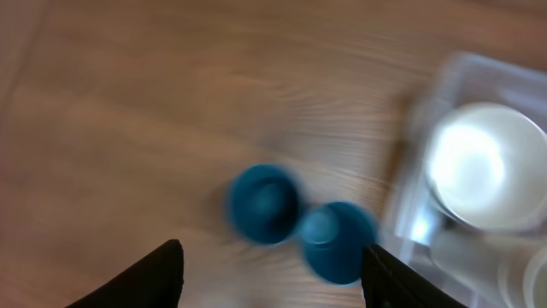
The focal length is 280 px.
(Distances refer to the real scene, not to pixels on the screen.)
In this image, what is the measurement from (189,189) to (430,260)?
419 mm

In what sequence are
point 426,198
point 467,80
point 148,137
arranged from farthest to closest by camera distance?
point 148,137 > point 426,198 > point 467,80

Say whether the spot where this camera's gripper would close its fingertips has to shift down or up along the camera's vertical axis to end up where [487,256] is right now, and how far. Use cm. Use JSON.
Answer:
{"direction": "down", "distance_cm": 8.8}

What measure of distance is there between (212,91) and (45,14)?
0.362 meters

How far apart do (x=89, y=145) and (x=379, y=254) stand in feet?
1.794

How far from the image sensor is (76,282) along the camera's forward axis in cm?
45.9

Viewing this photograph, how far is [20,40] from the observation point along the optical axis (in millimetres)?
519

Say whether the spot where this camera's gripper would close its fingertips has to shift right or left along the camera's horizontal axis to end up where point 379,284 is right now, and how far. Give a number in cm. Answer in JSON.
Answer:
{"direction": "right", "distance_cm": 3.1}

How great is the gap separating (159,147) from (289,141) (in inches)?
8.99

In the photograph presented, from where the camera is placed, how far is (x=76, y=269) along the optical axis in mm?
462

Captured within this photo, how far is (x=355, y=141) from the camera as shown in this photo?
482 mm

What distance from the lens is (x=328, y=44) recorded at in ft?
1.663

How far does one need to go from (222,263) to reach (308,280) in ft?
0.475

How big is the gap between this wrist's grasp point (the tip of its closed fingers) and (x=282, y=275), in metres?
0.396

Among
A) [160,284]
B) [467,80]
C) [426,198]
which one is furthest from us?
[426,198]

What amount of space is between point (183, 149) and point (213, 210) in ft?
0.392

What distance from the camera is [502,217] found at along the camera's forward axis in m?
0.385

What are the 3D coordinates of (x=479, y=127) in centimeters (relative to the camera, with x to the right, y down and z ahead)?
(31.3, -4.1, 42.1)

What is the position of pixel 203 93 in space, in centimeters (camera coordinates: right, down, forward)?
(-12.7, -11.0, 49.8)

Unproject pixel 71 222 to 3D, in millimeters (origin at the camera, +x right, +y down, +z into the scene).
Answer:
(-350, 117, 472)

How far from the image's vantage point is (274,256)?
0.459 m

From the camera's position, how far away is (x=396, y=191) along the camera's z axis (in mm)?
468

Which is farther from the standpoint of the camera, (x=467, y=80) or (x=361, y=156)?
(x=361, y=156)

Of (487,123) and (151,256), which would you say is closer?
(151,256)

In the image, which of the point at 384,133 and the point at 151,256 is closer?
the point at 151,256

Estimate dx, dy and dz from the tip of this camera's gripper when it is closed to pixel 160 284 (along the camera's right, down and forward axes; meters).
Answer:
(-0.031, 0.002, -0.019)

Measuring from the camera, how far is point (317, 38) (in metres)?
0.509
